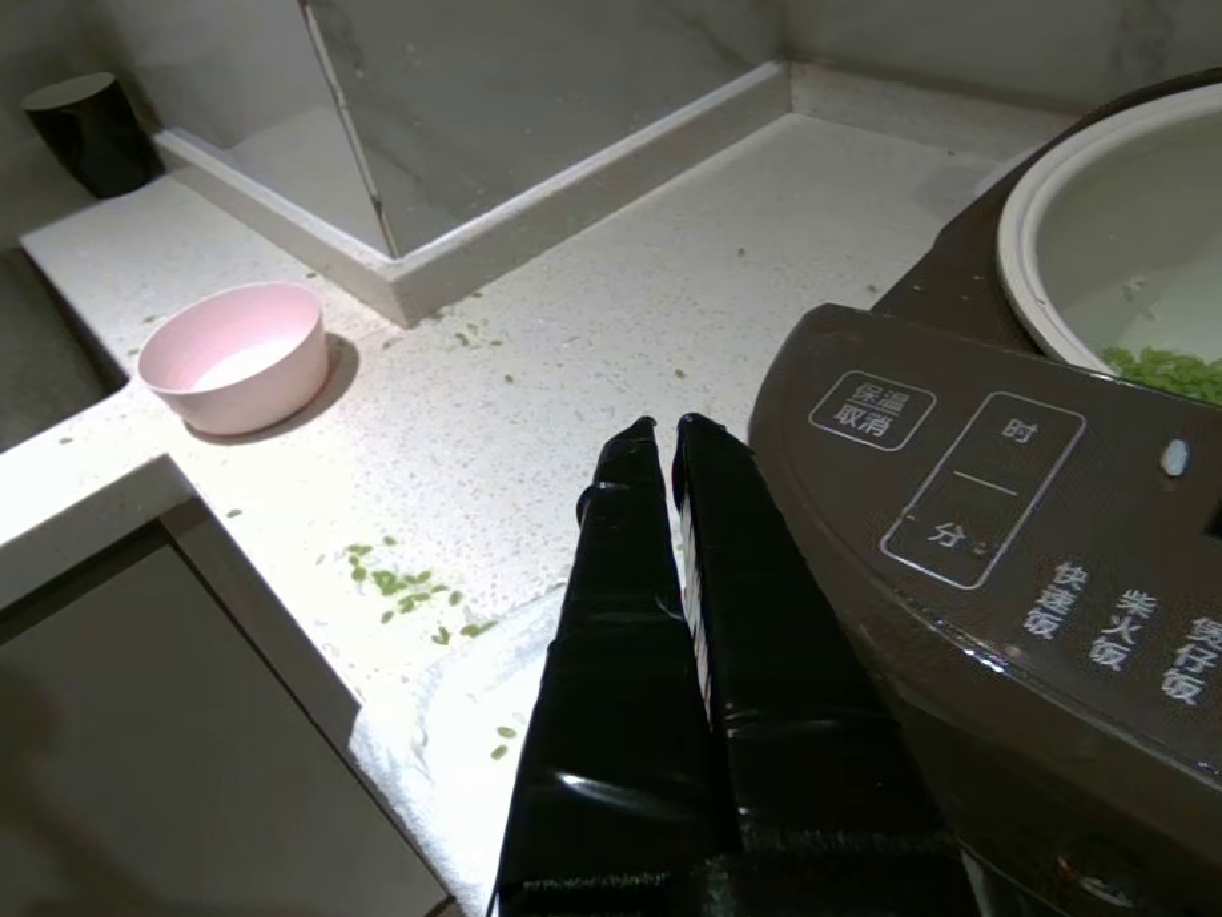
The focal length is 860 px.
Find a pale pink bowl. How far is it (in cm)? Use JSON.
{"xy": [226, 337], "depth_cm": 58.3}
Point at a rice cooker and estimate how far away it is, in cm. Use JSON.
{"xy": [1137, 570], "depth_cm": 14.1}
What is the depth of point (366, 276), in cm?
59.5
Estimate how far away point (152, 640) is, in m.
0.61
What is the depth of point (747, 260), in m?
0.59
